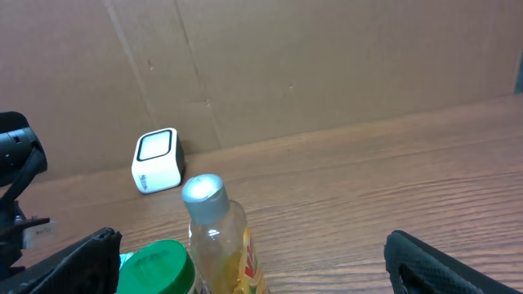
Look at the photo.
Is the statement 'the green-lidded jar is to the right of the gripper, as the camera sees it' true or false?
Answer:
false
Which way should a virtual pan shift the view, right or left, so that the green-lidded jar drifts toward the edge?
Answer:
right
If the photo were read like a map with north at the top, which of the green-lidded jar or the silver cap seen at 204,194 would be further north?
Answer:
the silver cap
